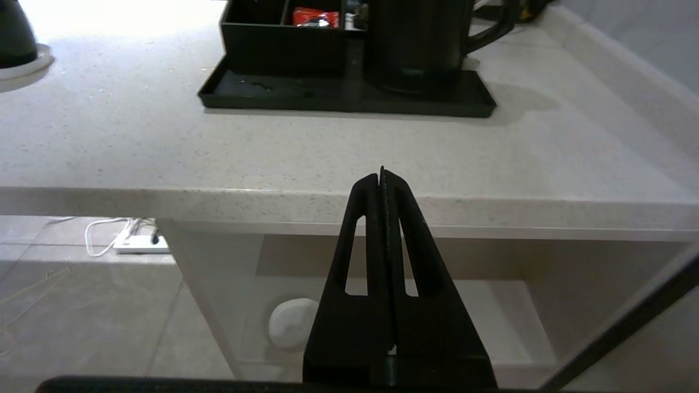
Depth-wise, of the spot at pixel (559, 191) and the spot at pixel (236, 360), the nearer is the spot at pixel (559, 191).
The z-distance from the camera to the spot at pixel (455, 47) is 42.6cm.
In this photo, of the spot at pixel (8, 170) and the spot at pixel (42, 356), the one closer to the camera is the spot at pixel (8, 170).
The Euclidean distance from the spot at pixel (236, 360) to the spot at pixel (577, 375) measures 58.2cm.
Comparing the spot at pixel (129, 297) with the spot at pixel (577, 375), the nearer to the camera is the spot at pixel (577, 375).
